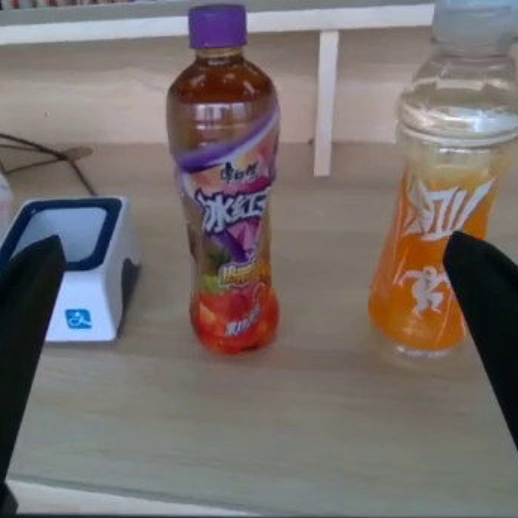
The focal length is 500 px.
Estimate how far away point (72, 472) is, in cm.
29.4
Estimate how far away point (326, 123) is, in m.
0.548
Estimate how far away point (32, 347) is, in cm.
10.0
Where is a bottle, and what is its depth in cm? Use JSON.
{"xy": [221, 96], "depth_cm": 25.4}
